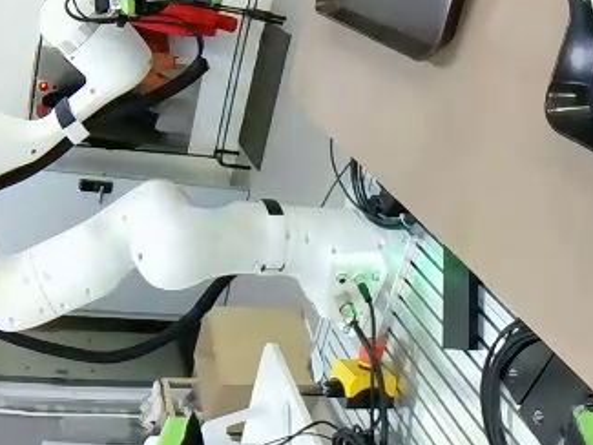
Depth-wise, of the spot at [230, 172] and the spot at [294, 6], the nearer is the spot at [294, 6].
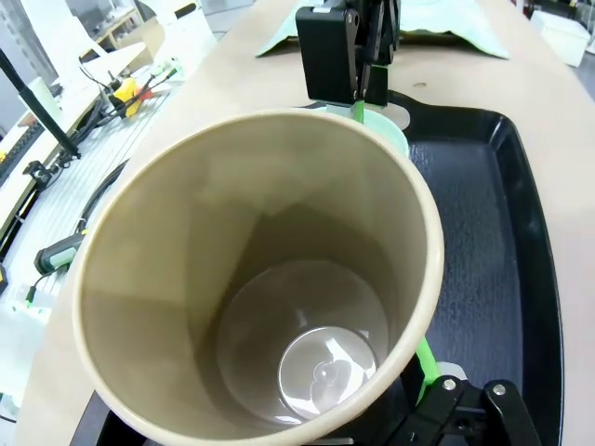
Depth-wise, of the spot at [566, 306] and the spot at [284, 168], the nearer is the spot at [284, 168].
